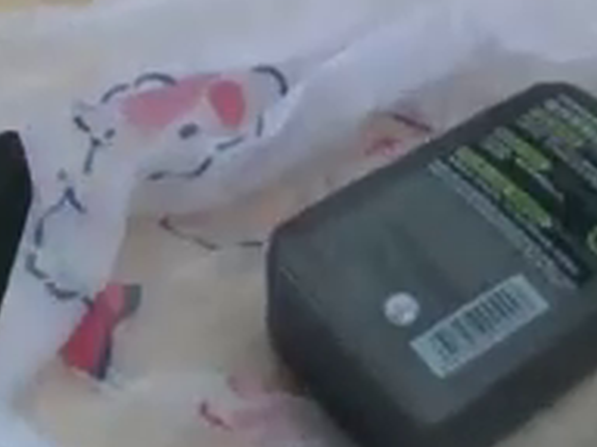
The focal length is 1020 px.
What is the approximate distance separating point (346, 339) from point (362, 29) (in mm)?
105

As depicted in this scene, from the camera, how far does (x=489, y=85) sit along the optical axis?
28.7 centimetres

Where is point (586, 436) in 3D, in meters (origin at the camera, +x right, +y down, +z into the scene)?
(0.070, 0.052, 0.244)

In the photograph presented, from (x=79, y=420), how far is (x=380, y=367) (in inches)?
2.97

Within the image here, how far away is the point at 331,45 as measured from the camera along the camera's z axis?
28.7 cm

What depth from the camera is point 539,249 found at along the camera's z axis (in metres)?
0.23

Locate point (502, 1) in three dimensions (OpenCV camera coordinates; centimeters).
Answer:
(5.9, -6.3, 28.6)

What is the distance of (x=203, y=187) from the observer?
27.8cm

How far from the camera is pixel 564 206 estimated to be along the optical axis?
24.2cm

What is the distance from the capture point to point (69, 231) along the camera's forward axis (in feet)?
0.87

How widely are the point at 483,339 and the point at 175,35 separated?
12.4 cm

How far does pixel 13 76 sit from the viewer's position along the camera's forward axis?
26.0 centimetres

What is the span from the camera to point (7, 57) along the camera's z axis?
259mm

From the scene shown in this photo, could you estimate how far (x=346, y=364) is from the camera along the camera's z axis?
0.730 feet

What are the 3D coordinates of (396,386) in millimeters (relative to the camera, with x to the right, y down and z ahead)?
(21, 34, 211)

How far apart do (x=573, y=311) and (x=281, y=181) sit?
0.09 meters
